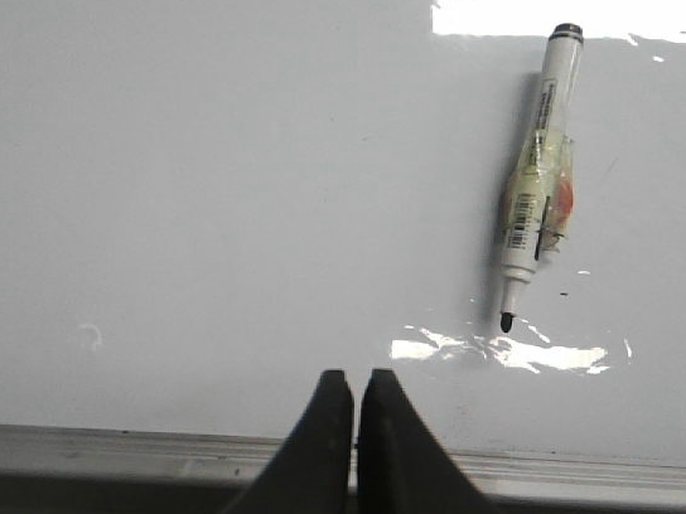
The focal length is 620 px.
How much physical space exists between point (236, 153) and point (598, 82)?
0.171 m

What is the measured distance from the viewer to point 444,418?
263 mm

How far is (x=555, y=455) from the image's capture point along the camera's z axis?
0.854 ft

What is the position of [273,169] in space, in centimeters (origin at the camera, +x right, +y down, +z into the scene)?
(-3.2, -4.0, 28.1)

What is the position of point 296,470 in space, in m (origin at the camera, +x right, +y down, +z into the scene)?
(-0.006, 0.027, 0.080)

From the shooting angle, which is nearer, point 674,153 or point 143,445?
point 143,445

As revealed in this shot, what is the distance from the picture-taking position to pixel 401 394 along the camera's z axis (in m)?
0.100

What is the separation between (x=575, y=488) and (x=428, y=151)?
0.506 ft

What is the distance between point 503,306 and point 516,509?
0.266 feet

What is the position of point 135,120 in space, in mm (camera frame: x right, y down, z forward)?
(-95, -63, 286)

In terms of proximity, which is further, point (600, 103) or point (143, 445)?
point (600, 103)

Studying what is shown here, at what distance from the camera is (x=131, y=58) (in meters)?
0.292

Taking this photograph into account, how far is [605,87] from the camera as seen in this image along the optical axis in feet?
0.941

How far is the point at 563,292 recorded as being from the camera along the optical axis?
27.0 cm

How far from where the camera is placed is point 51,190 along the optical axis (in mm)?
280

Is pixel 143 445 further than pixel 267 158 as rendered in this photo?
No

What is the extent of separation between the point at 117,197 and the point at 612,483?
0.792ft

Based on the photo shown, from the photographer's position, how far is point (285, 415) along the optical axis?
0.862 ft

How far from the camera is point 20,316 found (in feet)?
0.887

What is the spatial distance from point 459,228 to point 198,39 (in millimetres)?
151

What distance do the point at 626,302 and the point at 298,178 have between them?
0.154 meters
